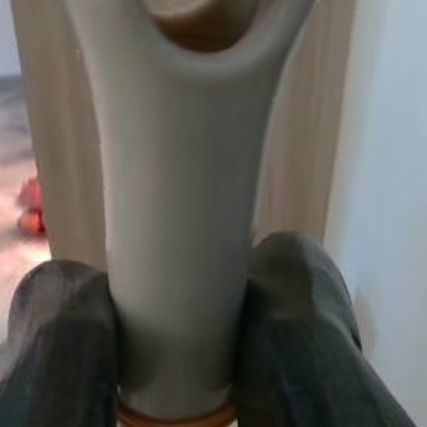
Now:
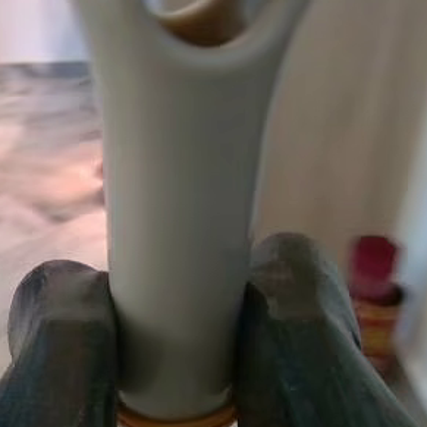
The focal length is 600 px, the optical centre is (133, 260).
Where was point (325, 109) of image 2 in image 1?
hidden
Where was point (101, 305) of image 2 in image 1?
on the gripper
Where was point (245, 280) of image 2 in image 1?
on the gripper
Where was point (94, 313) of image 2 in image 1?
on the gripper
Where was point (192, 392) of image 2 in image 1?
on the gripper
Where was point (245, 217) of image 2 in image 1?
on the gripper
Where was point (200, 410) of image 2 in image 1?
on the gripper
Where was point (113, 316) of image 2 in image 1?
on the gripper
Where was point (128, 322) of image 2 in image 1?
on the gripper
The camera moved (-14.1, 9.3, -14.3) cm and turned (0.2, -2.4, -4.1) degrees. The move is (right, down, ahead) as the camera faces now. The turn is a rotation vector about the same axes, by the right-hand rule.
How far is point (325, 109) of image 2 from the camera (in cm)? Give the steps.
In image 1: hidden, so can't triangulate
Depth by eye ≈ 99.8 cm
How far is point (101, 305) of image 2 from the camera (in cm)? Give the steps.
In image 1: it moves with the camera, so can't triangulate
Depth by eye ≈ 8.7 cm
